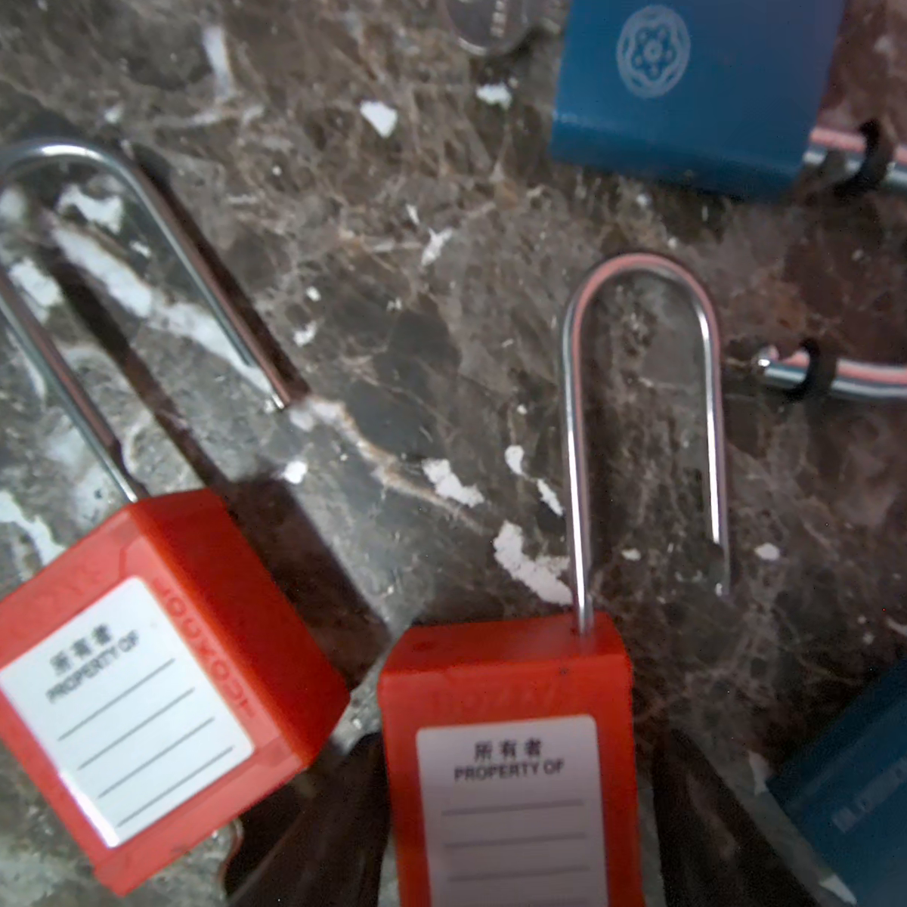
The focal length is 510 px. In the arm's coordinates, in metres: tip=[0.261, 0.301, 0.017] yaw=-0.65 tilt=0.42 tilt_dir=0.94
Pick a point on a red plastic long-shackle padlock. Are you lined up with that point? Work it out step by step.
Red plastic long-shackle padlock: at (507, 674)
Spot straight below the gripper: (512, 758)
Error right in the image ≈ -0.001 m
Error up in the image ≈ 0.022 m
Image right, in the arm's axes = (cos(yaw), sin(yaw)) = (cos(-0.65), sin(-0.65)) = (0.796, -0.605)
Image up, in the arm's axes = (-sin(yaw), cos(yaw)) = (0.605, 0.796)
Move = error right · image right + error up · image up = -0.001 · (0.796, -0.605) + 0.022 · (0.605, 0.796) = (0.013, 0.018) m
Goal = tip + move = (0.261, 0.301) + (0.013, 0.018) = (0.274, 0.319) m
Distance to move = √(0.013² + 0.018²) = 0.022 m
Lined up (within 0.02 m)? 0.022 ≥ 0.02, so no
